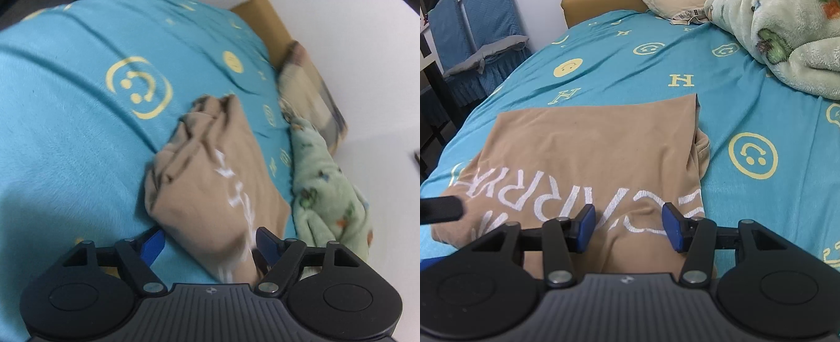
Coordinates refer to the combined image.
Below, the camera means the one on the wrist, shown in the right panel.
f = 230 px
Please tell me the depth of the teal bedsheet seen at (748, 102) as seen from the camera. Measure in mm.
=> 300
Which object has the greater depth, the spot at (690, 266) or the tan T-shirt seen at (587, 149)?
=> tan T-shirt seen at (587, 149)
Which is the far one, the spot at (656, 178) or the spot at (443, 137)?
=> spot at (443, 137)
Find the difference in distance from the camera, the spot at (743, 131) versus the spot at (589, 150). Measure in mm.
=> 48
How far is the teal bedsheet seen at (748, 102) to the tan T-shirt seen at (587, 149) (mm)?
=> 245
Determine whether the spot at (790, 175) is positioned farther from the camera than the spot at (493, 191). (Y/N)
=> Y
